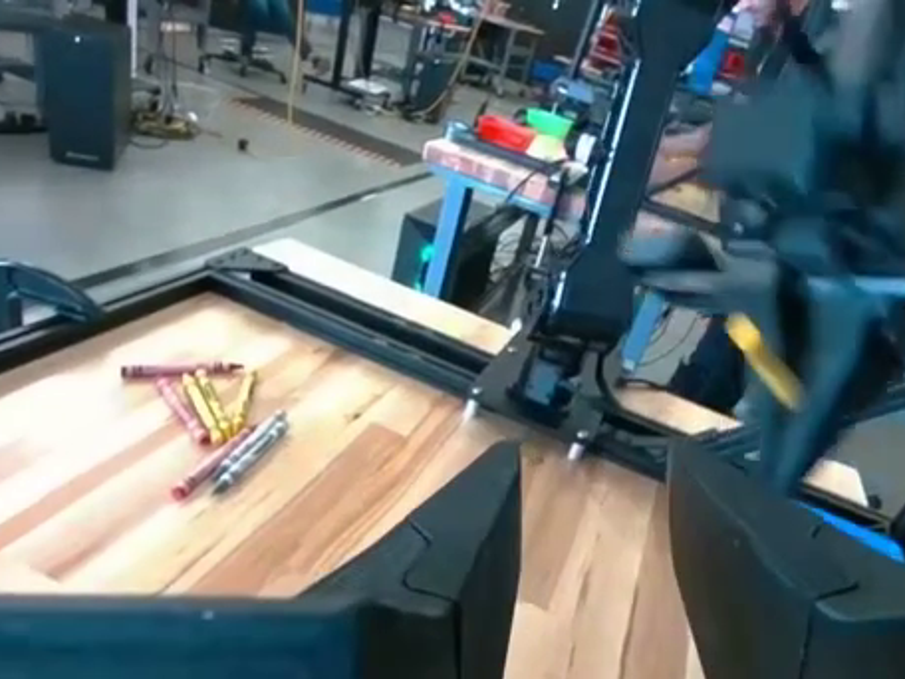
* **fingers to the grey crayon @ 231,475 forward along the tool axis (millimeters):** 300
* **the grey crayon @ 231,475 in-plane fingertip correction (millimeters):** 231 to the left, then 174 down
